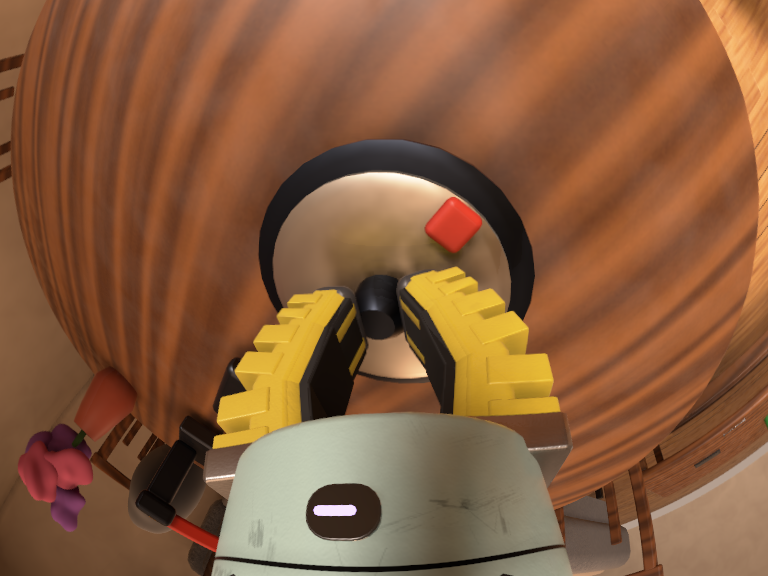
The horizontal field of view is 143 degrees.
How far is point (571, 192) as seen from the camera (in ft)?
0.412

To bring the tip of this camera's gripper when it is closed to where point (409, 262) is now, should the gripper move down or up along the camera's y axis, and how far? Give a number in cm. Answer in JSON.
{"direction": "up", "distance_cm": 2.6}

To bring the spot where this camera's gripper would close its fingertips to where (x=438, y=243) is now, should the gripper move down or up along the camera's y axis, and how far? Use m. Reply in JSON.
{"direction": "up", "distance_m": 0.032}

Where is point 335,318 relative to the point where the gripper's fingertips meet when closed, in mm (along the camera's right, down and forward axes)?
(-16, -5, -15)

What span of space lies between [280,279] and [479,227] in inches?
3.71

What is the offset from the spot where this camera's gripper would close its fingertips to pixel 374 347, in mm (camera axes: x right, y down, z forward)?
(-4, 15, 38)

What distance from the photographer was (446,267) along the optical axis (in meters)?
0.122

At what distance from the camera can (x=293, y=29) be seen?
0.347 feet

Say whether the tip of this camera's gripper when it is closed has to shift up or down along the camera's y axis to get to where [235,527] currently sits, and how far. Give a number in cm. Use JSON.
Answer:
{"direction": "down", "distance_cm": 2.1}

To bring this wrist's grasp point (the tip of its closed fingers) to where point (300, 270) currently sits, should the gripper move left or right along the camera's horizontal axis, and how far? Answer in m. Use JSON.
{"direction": "left", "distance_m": 0.037}

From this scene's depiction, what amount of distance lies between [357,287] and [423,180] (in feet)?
0.182

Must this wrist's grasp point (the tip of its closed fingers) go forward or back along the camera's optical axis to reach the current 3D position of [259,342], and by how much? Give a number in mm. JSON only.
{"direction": "back", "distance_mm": 24}

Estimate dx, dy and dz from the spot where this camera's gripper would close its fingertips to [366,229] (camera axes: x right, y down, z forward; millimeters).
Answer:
(-6, -38, 3)

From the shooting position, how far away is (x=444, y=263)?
12.2cm

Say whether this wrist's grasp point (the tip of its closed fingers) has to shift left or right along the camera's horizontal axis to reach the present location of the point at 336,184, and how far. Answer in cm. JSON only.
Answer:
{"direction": "left", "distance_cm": 1.8}

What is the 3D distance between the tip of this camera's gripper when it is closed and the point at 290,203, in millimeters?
66

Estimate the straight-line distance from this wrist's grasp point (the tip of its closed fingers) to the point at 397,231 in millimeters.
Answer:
38

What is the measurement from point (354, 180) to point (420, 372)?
0.338 ft

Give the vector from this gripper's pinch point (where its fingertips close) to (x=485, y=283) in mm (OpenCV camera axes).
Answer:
(43, -17, 5)

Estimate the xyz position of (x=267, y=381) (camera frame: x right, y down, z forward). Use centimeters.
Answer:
(-3.2, 2.6, 7.8)
